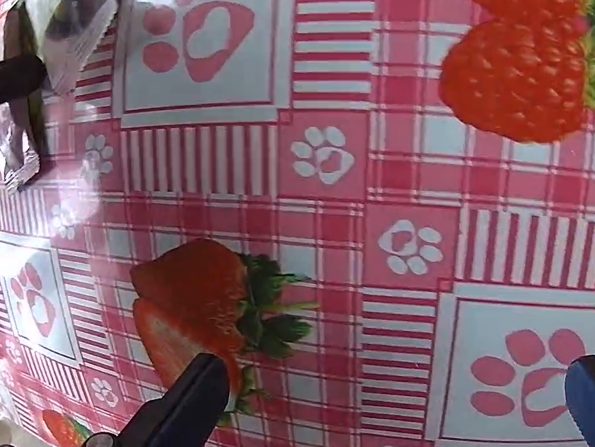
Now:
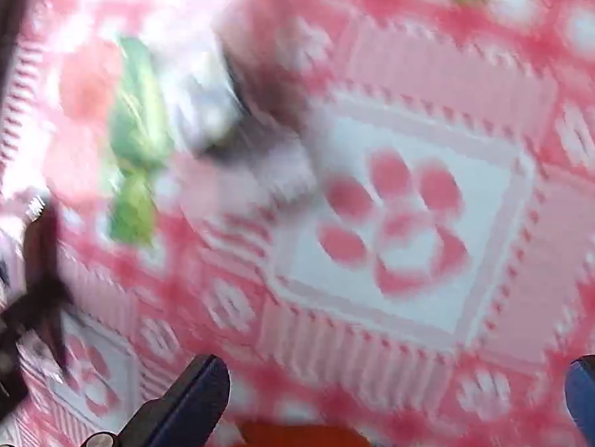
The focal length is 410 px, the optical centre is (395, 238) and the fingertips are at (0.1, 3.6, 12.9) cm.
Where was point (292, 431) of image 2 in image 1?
[168, 265]
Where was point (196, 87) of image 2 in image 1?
out of view
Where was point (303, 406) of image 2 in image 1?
[170, 231]
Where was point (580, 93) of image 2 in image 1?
out of view
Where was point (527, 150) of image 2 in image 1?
out of view
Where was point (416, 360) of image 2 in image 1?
[242, 136]
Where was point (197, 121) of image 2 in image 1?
[48, 13]
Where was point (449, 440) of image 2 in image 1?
[303, 222]
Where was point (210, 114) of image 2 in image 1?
[54, 3]
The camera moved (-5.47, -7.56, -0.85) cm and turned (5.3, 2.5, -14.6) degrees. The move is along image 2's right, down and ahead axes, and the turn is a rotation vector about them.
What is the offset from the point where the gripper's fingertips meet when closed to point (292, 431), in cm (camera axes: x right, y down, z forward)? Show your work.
In image 1: (168, 265)
Lens distortion: too large to triangulate
Estimated depth ≈ 14.5 cm
Right of the camera ≈ -4.1 cm
Down from the camera ≈ 7.6 cm
Offset = (right, down, depth) − fingertips = (-4.1, 7.6, 14.5) − (0.1, 3.6, 12.9) = (-4.2, 4.0, 1.6) cm
If I closed now, would that point be between the fingertips? no
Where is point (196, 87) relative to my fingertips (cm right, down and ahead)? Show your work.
In image 1: out of view, so can't triangulate
Estimated depth ≈ 11.1 cm
Right of the camera ≈ -6.2 cm
Down from the camera ≈ -4.7 cm
Offset = (right, down, depth) − fingertips = (-6.2, -4.7, 11.1) − (0.1, 3.6, 12.9) = (-6.3, -8.3, -1.8) cm
If I closed now, would that point be between the fingertips? no
